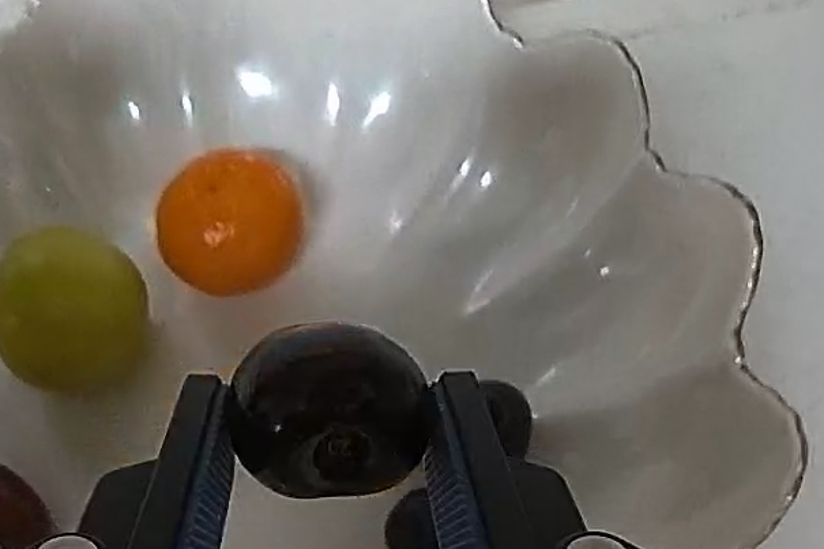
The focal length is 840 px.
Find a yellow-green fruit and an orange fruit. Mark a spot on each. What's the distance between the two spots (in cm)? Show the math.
Yellow-green fruit: pixel (70, 301), depth: about 21.9 cm
Orange fruit: pixel (229, 214), depth: about 24.3 cm
Offset across the image: about 4.7 cm
Depth offset = 24.3 - 21.9 = 2.4 cm
Straight-line distance = sqrt(offset across the image^2 + depth offset^2) = sqrt(4.7^2 + 2.4^2) = 5.3 cm
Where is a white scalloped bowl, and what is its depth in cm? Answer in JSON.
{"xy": [493, 214], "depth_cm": 25.3}
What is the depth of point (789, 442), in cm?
15.7
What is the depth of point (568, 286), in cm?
23.1
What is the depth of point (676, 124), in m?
0.302
